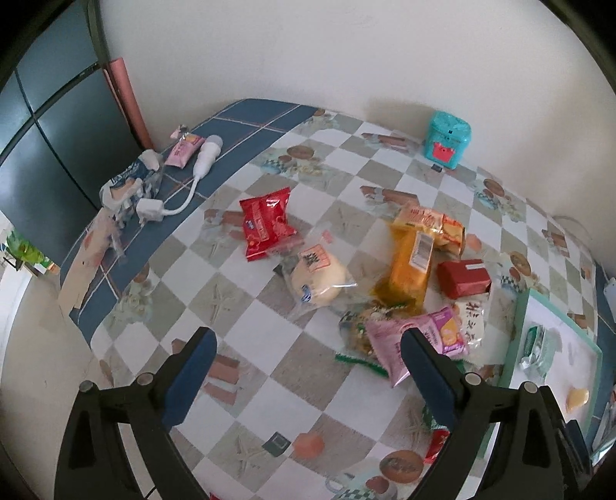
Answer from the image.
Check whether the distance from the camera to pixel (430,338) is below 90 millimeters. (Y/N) N
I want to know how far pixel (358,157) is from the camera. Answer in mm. 384
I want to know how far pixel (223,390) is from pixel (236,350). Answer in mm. 47
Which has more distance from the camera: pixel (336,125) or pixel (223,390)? pixel (336,125)
